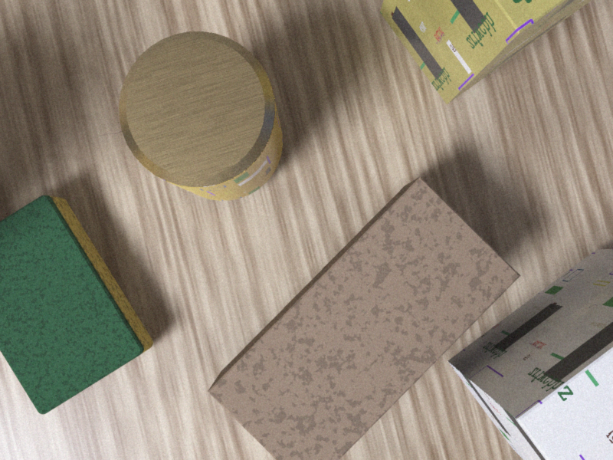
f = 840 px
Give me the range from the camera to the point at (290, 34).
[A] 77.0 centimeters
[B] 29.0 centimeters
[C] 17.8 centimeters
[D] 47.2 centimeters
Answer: [D] 47.2 centimeters
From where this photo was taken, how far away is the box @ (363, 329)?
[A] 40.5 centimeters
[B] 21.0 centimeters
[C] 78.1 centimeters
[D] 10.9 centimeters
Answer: [A] 40.5 centimeters
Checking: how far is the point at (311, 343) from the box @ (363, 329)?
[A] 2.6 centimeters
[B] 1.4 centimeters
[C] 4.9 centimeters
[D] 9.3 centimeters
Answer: [A] 2.6 centimeters
